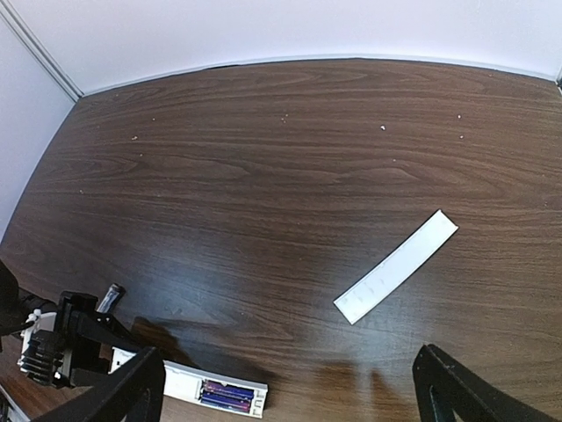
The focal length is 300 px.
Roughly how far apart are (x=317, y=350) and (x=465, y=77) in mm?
445

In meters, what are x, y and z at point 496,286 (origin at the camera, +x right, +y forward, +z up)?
(0.215, 0.243, -0.078)

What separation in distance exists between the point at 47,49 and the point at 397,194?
89.7 cm

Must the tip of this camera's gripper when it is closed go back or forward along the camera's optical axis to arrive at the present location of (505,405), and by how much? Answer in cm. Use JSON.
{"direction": "back", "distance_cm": 4.4}

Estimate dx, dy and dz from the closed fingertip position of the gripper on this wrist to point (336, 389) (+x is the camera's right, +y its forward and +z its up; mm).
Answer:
(46, 147, -111)

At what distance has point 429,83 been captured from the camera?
1.277ft

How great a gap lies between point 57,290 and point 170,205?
24.7 cm

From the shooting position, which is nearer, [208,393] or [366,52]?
[208,393]

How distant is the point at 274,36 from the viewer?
18.70 inches

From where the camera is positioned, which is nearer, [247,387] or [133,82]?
[247,387]

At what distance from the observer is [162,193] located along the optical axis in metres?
0.40

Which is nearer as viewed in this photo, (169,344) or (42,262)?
(169,344)

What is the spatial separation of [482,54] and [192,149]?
0.51 m

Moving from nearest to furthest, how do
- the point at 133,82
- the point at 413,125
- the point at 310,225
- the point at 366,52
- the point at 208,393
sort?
the point at 208,393 → the point at 310,225 → the point at 413,125 → the point at 366,52 → the point at 133,82

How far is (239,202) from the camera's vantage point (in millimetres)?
360

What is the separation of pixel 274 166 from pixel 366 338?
0.751 ft

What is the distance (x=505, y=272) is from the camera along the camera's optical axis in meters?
0.25

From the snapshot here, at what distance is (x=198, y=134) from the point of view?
0.44m

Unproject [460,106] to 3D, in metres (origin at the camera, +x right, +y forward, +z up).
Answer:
(0.249, 0.357, 0.145)

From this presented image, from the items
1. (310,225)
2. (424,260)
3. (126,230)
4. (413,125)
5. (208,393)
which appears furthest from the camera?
(126,230)

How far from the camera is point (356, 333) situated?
25.9cm

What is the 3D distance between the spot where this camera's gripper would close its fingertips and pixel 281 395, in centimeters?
19.6

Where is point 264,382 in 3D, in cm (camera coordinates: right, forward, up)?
(-2.0, 25.5, -16.8)

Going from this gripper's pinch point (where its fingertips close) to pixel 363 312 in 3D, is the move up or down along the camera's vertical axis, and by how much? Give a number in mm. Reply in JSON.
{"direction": "down", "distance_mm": 44}

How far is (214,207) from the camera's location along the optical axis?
0.36 m

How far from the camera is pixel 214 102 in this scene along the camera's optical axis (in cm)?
47.0

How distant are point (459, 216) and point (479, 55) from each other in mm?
325
